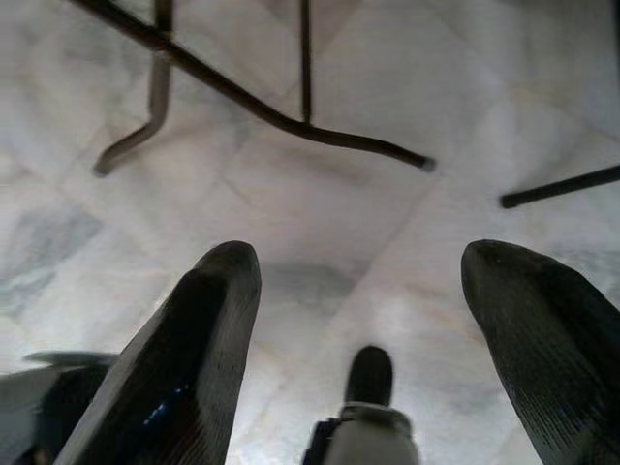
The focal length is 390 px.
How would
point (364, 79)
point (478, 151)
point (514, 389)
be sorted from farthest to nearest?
point (364, 79), point (478, 151), point (514, 389)

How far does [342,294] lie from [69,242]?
21.17 inches

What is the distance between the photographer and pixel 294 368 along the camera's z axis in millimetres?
644

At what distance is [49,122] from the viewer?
85.0cm

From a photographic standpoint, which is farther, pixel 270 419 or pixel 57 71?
pixel 57 71

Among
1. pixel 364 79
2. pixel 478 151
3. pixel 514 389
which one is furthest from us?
pixel 364 79

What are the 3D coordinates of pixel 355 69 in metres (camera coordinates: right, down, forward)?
(0.090, -0.337, 0.813)

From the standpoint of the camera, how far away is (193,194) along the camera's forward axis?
2.432ft

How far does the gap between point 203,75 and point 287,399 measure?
0.49m

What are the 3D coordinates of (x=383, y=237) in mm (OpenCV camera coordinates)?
(121, 11, 667)

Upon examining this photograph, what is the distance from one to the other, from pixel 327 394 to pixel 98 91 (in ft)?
2.55

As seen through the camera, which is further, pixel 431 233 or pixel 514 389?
pixel 431 233

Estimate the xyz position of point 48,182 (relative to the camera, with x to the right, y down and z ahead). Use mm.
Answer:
(-545, -103, 814)

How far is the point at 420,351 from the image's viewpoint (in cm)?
62.5

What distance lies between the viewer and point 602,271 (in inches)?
24.43

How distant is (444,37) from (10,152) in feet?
3.18

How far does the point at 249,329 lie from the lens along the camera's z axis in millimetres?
90

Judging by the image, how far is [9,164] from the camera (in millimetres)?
842

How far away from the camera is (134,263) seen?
0.72 metres

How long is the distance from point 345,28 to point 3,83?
77.2 cm

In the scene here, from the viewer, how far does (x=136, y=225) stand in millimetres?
745

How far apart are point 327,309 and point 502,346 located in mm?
582

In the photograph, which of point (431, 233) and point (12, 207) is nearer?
point (431, 233)
